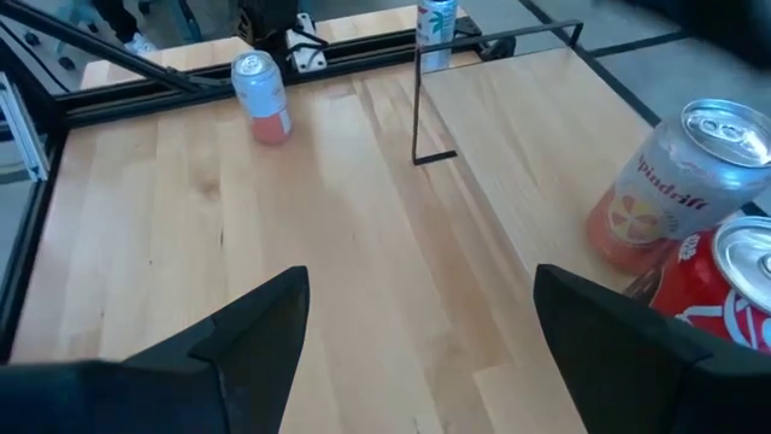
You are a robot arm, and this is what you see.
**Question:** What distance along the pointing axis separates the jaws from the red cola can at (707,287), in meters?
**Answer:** 0.056

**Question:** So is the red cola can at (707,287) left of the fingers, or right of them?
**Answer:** right

